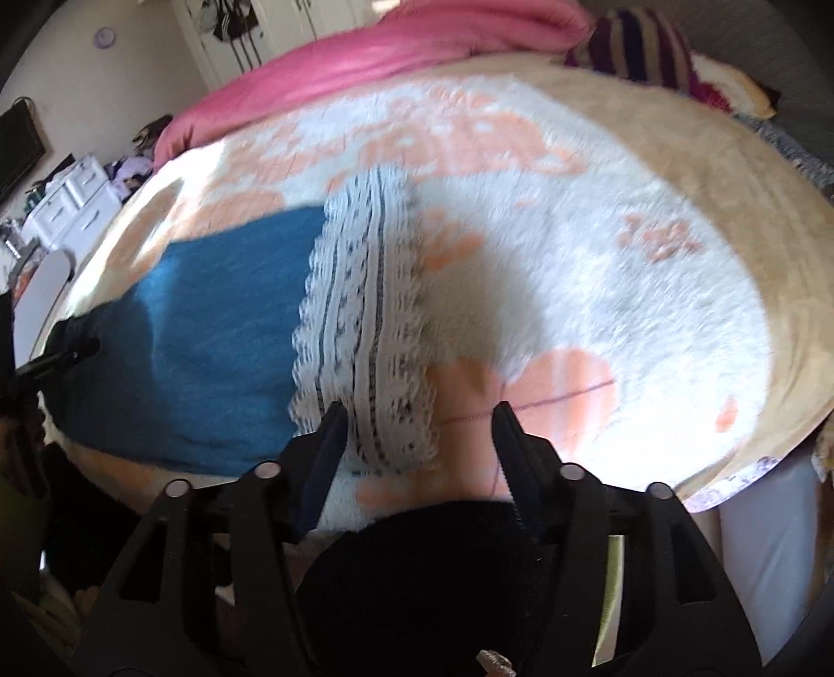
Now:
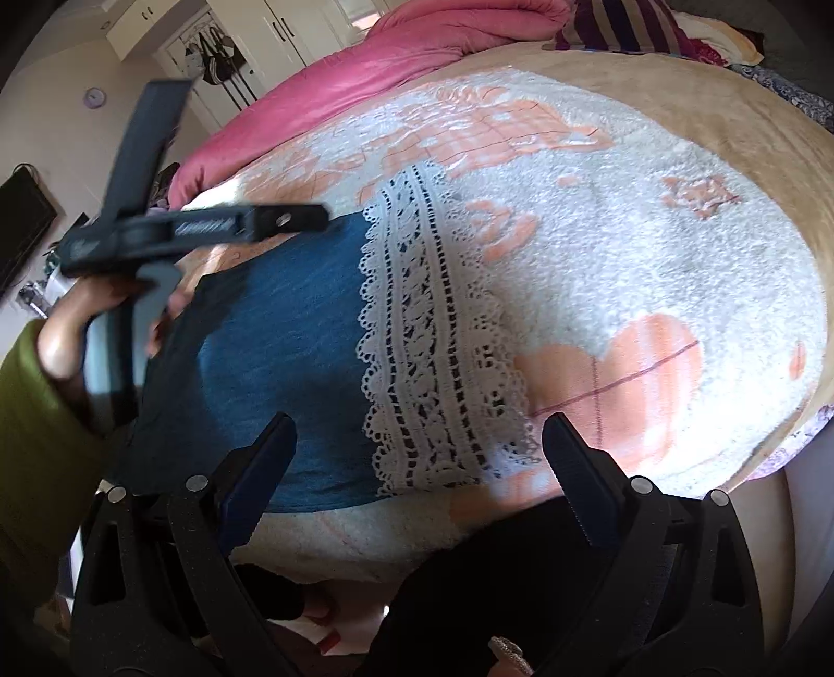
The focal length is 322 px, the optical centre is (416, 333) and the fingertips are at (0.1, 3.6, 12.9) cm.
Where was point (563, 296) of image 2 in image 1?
[487, 317]
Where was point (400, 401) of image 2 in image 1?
[323, 391]
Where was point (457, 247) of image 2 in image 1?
[397, 257]
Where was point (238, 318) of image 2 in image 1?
[195, 290]
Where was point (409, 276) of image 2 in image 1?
[350, 277]
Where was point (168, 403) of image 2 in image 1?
[119, 363]
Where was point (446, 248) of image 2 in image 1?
[387, 257]
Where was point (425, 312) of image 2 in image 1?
[356, 313]
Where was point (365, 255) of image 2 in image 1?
[316, 249]
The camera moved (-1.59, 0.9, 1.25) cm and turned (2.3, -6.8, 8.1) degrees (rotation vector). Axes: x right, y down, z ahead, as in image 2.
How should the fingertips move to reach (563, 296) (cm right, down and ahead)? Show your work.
Same point in image 1: (487, 317)
Lens distortion: too large to triangulate
Depth ~ 13.7 cm
Right of the camera ~ 6.8 cm
Down from the camera ~ -1.7 cm
From the fingertips = (right, down, depth) - fingertips = (6.8, -1.7, 13.7) - (0.1, 3.6, 12.9) = (6.7, -5.3, 0.8) cm
Between the fingers? no
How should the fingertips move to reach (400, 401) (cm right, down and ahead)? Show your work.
Same point in image 1: (323, 391)
Lens distortion: too large to triangulate
Depth ~ 13.7 cm
Right of the camera = (x - centre x) * depth / focal length = (400 - 416) * 13.7 / 322 = -0.7 cm
Down from the camera = (y - centre y) * depth / focal length = (401 - 333) * 13.7 / 322 = 2.9 cm
From the fingertips = (right, down, depth) - fingertips = (-0.7, 2.9, 13.7) - (0.1, 3.6, 12.9) = (-0.8, -0.7, 0.8) cm
Between the fingers? maybe
